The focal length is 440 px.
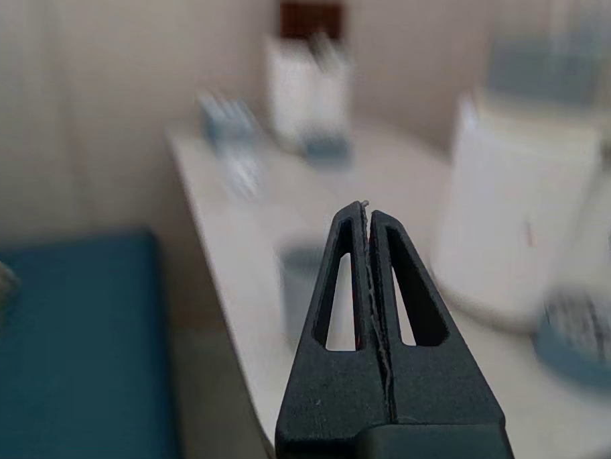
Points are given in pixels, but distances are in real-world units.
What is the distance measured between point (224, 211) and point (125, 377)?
0.346 m

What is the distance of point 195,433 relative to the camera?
120.3cm

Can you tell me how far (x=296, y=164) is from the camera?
105.0 centimetres

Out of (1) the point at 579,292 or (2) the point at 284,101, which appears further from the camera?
(2) the point at 284,101

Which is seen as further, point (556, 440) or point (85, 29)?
point (85, 29)

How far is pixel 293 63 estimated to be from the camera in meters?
1.045

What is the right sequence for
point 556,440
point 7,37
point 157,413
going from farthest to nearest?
point 7,37 > point 157,413 > point 556,440

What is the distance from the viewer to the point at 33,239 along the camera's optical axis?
1250 millimetres

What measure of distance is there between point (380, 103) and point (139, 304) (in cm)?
99.1

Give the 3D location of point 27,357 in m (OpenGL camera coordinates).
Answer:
(-0.520, -0.240, -0.831)

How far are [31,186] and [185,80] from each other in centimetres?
49.6

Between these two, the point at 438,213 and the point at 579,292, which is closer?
the point at 579,292

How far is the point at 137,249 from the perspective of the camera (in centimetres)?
118.7

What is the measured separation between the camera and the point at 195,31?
3.802ft

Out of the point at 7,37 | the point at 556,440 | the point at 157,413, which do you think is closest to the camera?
the point at 556,440

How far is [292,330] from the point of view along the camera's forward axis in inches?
18.87

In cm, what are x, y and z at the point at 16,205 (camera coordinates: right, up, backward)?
(-76.9, 6.2, -119.3)

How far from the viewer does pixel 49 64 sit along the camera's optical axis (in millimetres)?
1075

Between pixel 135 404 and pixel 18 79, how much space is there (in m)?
0.827

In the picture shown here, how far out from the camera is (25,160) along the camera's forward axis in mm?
1152

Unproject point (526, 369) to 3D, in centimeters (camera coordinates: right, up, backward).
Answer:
(24.7, -15.6, -47.3)

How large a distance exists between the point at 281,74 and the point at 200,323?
0.947 m

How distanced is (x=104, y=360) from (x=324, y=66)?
0.783 metres
